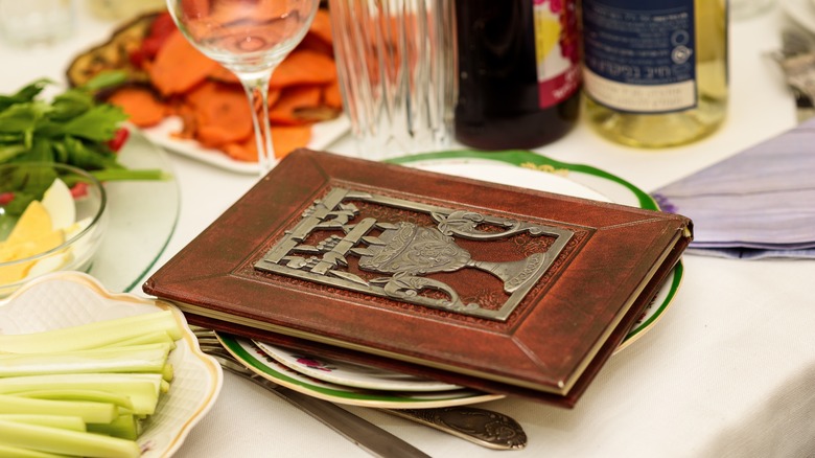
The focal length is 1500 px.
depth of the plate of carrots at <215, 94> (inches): 37
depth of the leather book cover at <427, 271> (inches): 28
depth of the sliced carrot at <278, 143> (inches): 37
